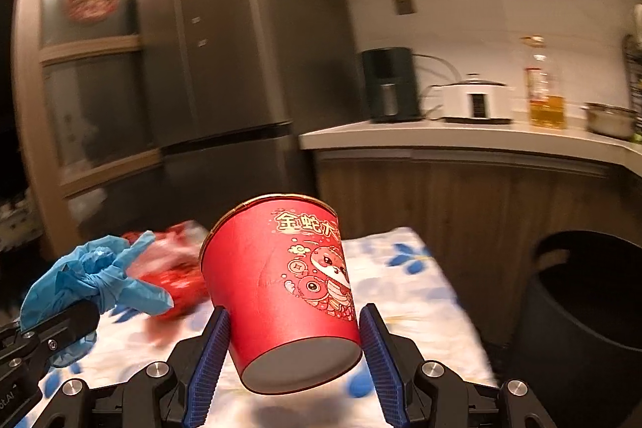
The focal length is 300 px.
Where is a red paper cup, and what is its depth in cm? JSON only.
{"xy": [283, 289], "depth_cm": 11.6}
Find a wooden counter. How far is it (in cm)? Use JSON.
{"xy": [456, 141], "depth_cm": 66.6}
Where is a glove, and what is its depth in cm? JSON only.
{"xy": [99, 269], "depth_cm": 14.0}
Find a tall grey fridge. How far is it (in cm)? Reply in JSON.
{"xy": [239, 51], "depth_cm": 78.5}
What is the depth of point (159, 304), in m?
0.194
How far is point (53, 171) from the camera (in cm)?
90.0
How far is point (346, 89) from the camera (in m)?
1.147
